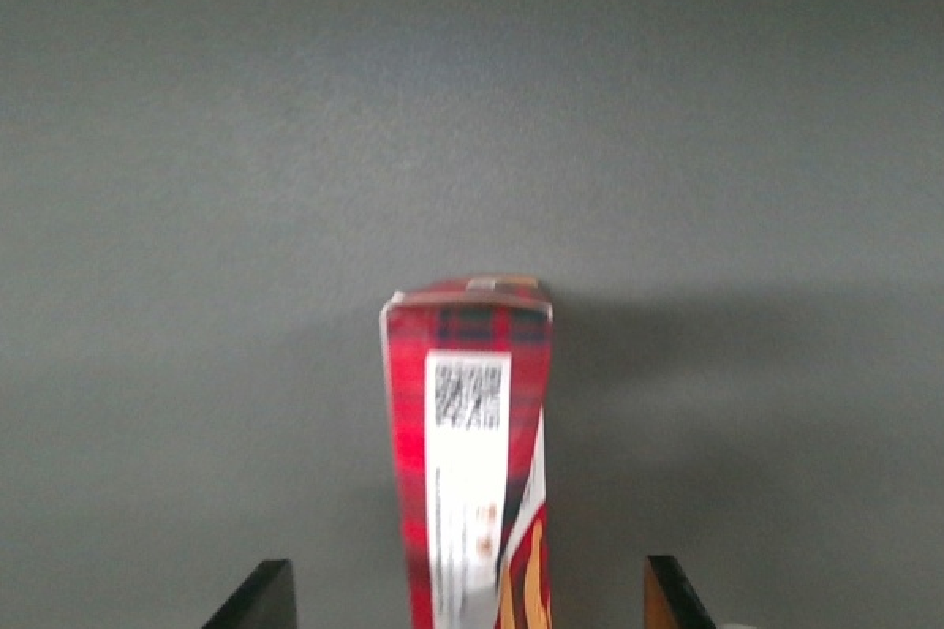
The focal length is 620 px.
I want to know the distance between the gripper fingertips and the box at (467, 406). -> 47 mm
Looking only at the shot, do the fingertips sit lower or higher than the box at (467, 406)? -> lower
